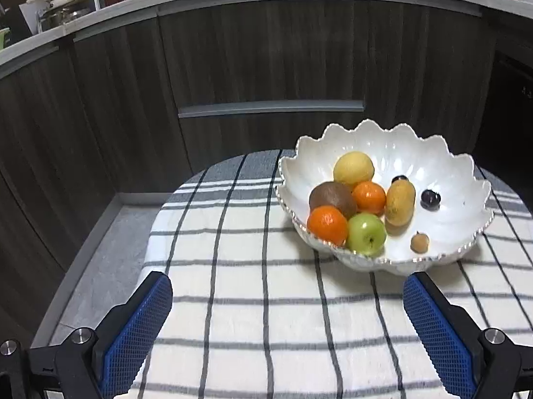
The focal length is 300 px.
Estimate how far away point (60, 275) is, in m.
0.76
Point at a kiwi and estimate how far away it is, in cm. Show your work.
Pixel: (332, 198)
Endpoints: (310, 194), (355, 202)
Apparent size = √((355 - 310)² + (202 - 194)²) = 46 px
Actual size ≈ 5.7 cm
Depth = focal length × actual size / apparent size = 300 × 5.7 / 46 = 37.2 cm
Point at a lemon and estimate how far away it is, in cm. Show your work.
Pixel: (353, 168)
Endpoints: (333, 176), (371, 161)
Apparent size = √((371 - 333)² + (176 - 161)²) = 41 px
Actual size ≈ 5.9 cm
Depth = focal length × actual size / apparent size = 300 × 5.9 / 41 = 43.2 cm
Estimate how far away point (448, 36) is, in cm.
68.3
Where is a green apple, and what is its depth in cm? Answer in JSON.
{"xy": [366, 233], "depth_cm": 31.7}
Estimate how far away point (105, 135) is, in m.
0.95
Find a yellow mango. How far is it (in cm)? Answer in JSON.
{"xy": [400, 204], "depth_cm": 33.8}
